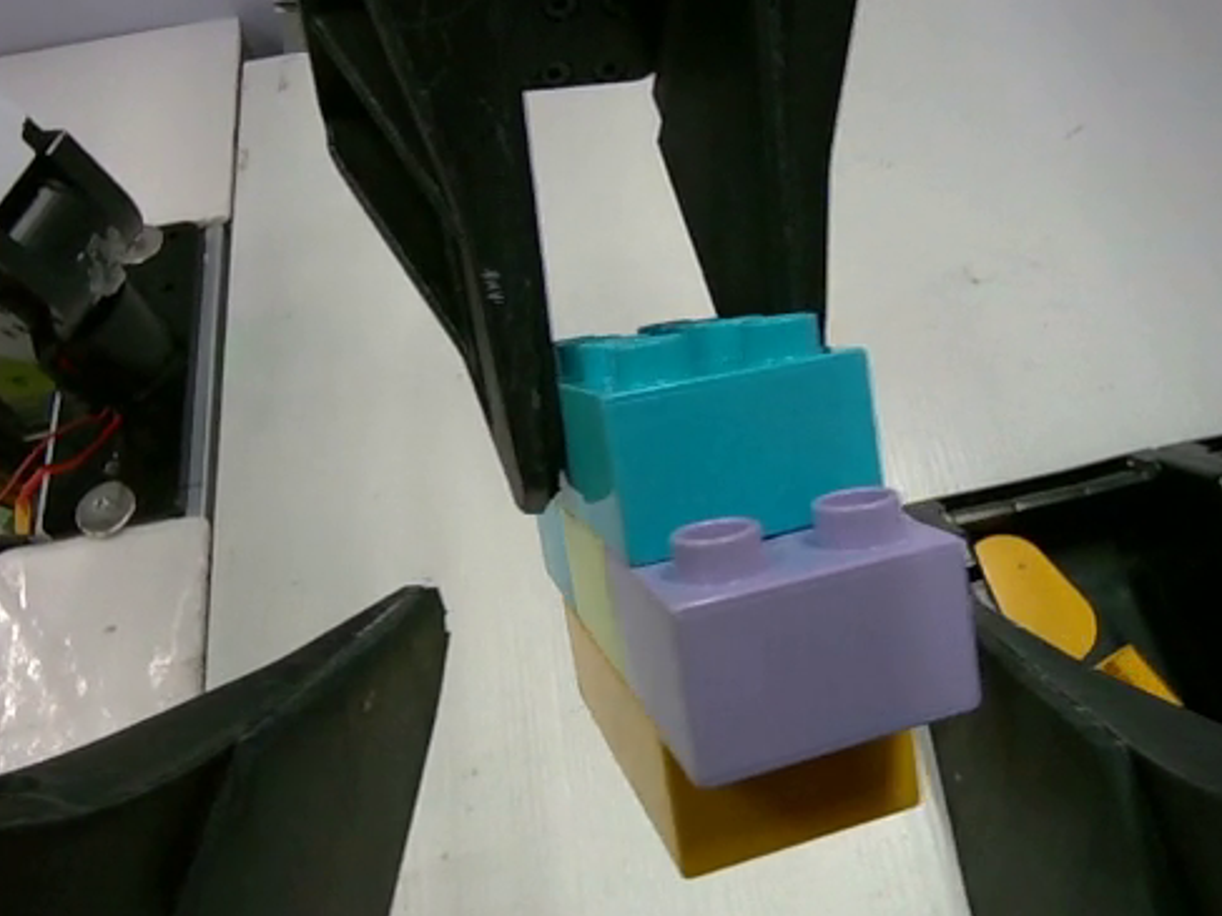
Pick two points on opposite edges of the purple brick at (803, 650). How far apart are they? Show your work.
Actual span ≈ 2.3 cm
Edges: (779, 538), (826, 751)
Span in pixels = √((826 - 779)² + (751 - 538)²) = 218 px
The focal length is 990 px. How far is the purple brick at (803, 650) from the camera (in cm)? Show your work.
Depth = focal length × actual span / span in pixels = 990 × 2.3 / 218 = 10.4 cm
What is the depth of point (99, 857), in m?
0.064
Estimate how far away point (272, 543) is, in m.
0.487
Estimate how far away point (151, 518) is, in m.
0.493
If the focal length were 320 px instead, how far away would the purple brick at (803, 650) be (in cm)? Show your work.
Depth = focal length × actual span / span in pixels = 320 × 2.3 / 218 = 3.4 cm
